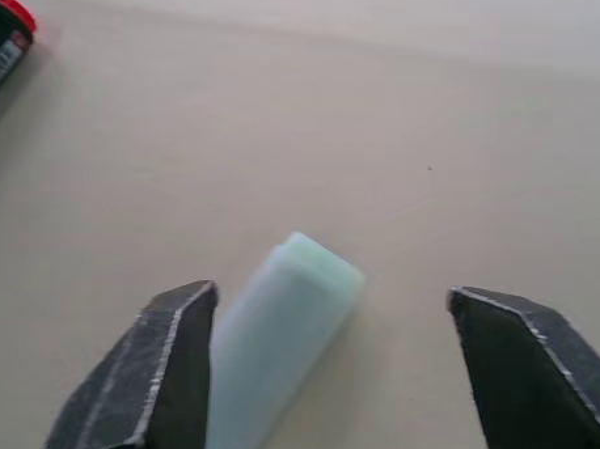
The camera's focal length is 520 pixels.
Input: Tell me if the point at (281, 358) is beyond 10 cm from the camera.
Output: yes
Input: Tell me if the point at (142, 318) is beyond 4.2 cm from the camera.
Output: yes
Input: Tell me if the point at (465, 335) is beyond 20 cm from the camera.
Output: no
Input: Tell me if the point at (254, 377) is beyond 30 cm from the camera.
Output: no
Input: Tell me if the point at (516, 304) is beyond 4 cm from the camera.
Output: yes
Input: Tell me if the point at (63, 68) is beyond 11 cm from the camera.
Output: yes
